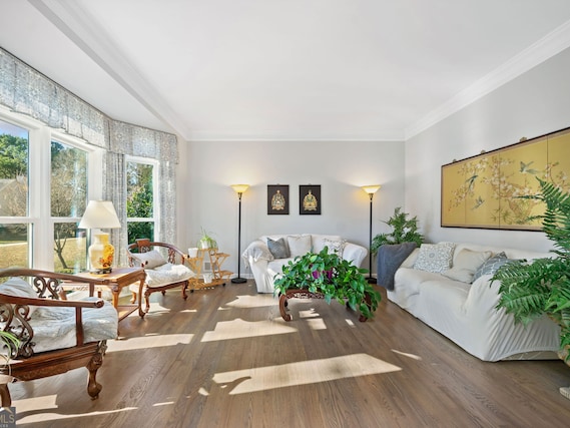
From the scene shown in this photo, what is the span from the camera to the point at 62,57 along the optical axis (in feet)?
8.80

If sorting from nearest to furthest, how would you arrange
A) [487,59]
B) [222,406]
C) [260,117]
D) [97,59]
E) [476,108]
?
[222,406], [97,59], [487,59], [476,108], [260,117]

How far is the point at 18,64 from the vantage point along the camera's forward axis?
8.67 feet

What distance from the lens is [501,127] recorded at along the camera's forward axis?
12.0ft

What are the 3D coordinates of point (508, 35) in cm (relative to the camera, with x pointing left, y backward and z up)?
(-206, -295, 165)

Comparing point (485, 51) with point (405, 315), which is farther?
point (405, 315)

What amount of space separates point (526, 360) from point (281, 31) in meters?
3.48

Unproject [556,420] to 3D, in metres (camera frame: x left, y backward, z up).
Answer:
(-1.58, -1.87, -1.20)

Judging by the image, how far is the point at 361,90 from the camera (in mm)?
4092

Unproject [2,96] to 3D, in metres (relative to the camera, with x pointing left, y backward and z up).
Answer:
(2.33, -2.45, 0.97)

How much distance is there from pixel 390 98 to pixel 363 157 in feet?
5.42

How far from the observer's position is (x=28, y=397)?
6.50ft

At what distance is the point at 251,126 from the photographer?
18.4ft

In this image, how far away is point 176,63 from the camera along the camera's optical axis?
3285 millimetres

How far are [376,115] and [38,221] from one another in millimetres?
4827

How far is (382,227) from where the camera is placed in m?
5.93

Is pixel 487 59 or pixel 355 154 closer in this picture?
pixel 487 59

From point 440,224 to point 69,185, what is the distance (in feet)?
17.0

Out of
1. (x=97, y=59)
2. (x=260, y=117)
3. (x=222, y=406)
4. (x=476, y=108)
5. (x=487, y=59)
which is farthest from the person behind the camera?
(x=260, y=117)

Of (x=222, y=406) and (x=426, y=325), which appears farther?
(x=426, y=325)

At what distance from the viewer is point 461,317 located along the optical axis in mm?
2837

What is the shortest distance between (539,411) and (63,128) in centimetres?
469

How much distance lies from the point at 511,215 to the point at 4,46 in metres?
5.11
